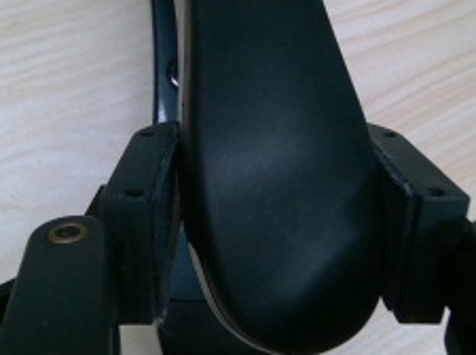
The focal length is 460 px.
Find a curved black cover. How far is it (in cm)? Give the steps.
Position in the image: (278, 176)
Edge pixels: (183, 137), (365, 122)
Size in pixels = sqrt((365 - 183)^2 + (137 - 122)^2) = 183 px
Physical size: about 3.8 cm
Depth = focal length * physical size / size in pixels = 460 * 3.8 / 183 = 9.6 cm
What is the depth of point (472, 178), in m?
0.20
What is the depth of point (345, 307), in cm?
8.5
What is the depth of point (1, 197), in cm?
16.3
